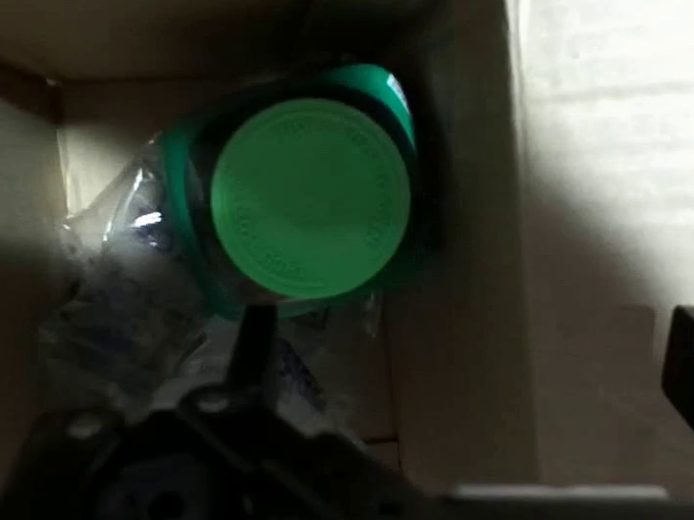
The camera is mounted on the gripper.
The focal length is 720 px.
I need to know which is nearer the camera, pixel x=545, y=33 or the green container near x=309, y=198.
pixel x=545, y=33

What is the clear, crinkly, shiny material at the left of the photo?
It looks like clear plastic packaging.

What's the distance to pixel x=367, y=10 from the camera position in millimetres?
around 222 mm

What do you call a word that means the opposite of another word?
An antonym

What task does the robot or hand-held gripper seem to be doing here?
It seems to be reaching into a box to pick up an item or put one down.

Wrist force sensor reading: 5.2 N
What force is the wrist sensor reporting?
5.2 N

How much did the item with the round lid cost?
The photo can't tell us what it cost.

